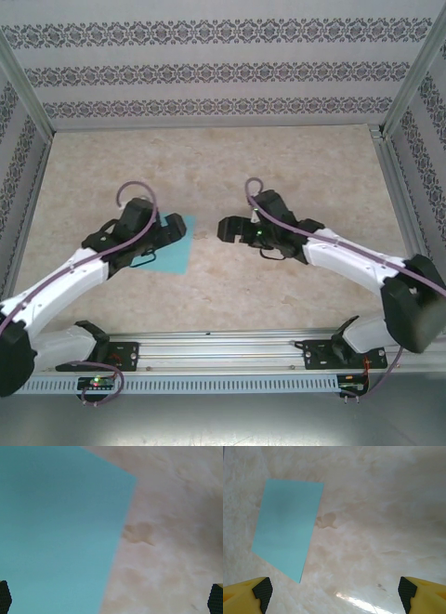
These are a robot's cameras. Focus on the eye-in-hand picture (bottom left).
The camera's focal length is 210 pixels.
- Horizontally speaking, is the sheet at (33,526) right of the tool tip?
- No
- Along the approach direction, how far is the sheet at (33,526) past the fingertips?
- 102 mm
